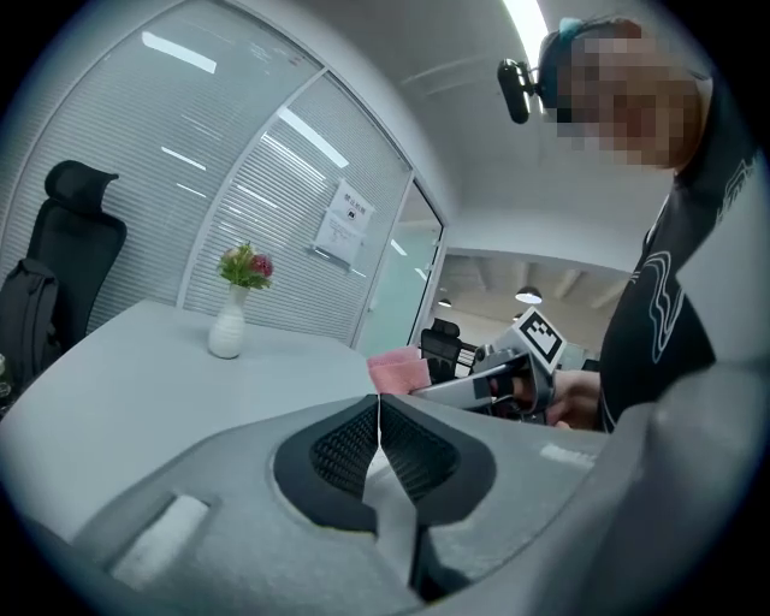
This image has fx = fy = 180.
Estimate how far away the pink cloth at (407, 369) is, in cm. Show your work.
Real span ≈ 5.7 cm
Edges: (372, 379), (427, 364)
Span in pixels = √((427 - 372)² + (379 - 364)²) = 57 px
Depth = focal length × real span / span in pixels = 180 × 5.7 / 57 = 18.0 cm
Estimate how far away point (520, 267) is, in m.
3.435
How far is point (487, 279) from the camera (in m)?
4.200
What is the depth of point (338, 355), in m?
0.839
